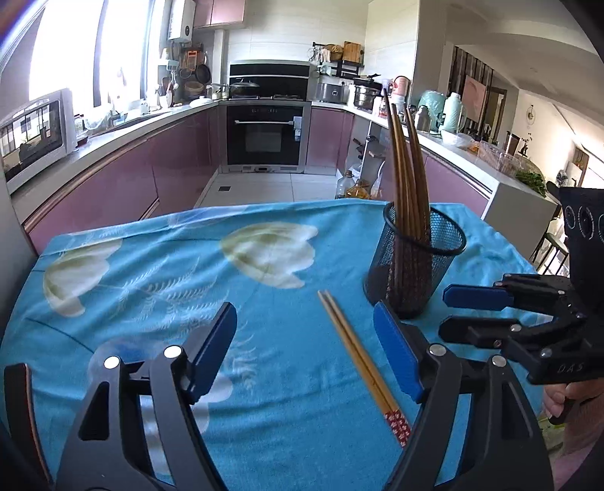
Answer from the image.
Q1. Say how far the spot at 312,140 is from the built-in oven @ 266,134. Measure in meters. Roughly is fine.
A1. 0.47 meters.

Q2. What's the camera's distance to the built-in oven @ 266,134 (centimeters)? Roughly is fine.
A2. 214 centimeters.

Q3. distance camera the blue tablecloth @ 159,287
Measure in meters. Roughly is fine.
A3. 0.22 meters.

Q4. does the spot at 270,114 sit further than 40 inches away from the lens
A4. Yes.

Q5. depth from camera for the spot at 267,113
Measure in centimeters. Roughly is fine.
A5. 200 centimeters.

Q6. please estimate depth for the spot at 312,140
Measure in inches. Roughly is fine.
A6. 88 inches.

